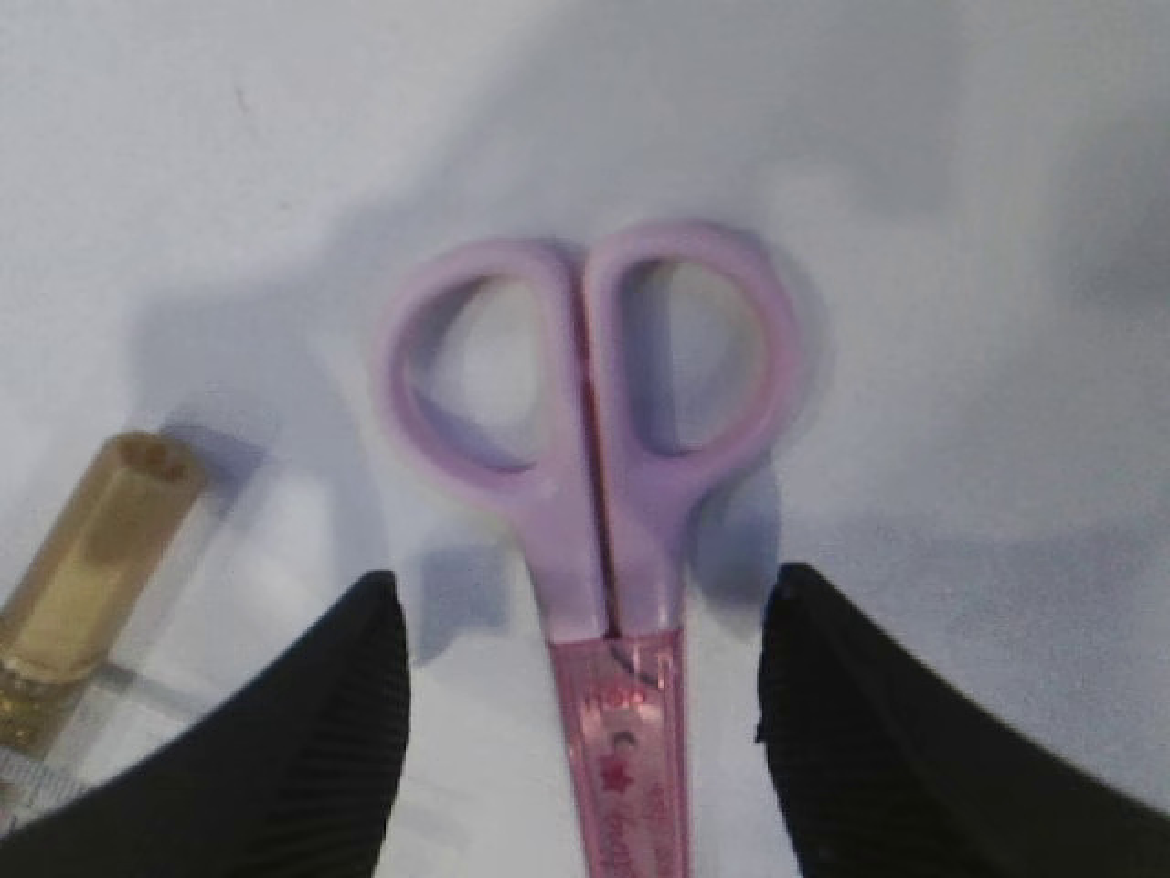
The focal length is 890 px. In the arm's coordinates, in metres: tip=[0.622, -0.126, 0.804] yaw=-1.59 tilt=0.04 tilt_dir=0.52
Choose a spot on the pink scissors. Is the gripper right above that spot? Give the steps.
Pink scissors: at (613, 549)
Going straight down, the gripper lands at: (579, 594)
Gap right in the image: about 0.005 m
Gap up in the image: about 0.006 m
Image right, in the arm's axes = (cos(yaw), sin(yaw)) = (cos(-1.59), sin(-1.59)) = (-0.019, -1.000)
Image up, in the arm's axes = (-sin(yaw), cos(yaw)) = (1.000, -0.019)
Move = gap right * image right + gap up * image up = 0.005 * (-0.019, -1.000) + 0.006 * (1.000, -0.019) = (0.006, -0.005) m
Target = tip + move = (0.622, -0.126) + (0.006, -0.005) = (0.628, -0.131) m
Length of the move = sqrt(0.006^2 + (-0.005)^2) = 0.008 m
Lined up (within 0.02 m)? 0.008 < 0.02, so yes
